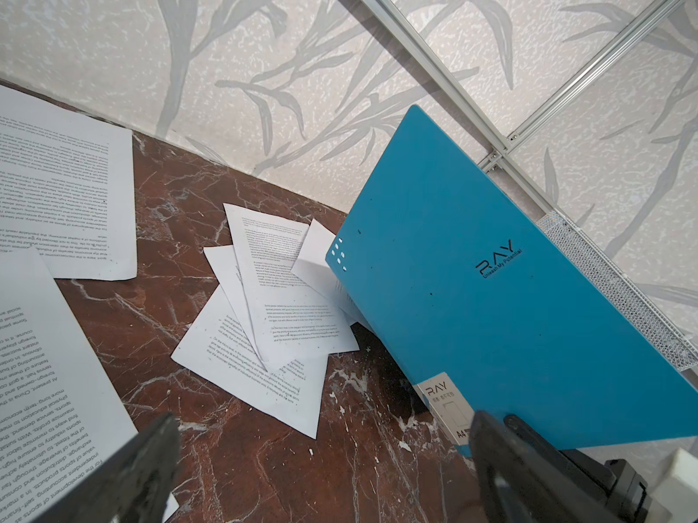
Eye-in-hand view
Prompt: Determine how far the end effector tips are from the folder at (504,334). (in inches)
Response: 10.1

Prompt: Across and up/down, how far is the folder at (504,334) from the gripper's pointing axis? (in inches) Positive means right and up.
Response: 6.9, -3.9

